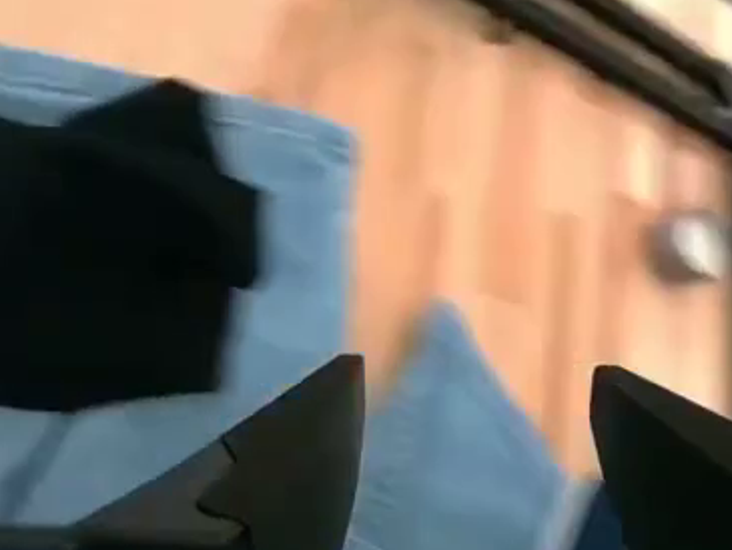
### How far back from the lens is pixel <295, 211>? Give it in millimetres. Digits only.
364

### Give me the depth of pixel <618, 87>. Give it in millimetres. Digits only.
541

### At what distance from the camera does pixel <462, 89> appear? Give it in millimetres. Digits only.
462

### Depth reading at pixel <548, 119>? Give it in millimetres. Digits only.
495

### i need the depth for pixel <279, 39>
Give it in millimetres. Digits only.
401

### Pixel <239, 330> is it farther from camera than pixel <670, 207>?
No.

